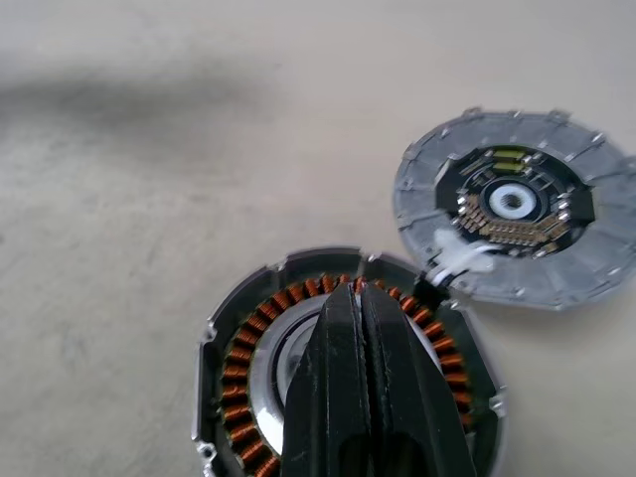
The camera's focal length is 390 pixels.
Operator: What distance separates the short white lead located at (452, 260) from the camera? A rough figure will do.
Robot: Maybe 135 mm.
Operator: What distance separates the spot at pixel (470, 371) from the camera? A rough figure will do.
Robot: Maybe 116 mm.
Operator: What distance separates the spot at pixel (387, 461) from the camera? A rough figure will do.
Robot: Maybe 61 mm.
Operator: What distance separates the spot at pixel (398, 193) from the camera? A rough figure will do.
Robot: Maybe 154 mm.
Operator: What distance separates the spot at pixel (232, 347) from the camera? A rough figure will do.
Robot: Maybe 121 mm.
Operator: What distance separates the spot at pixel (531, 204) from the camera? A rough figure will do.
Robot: Maybe 147 mm.
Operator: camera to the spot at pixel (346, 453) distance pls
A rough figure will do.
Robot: I'd say 57 mm.
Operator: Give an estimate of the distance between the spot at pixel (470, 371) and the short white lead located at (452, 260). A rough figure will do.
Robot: 37 mm
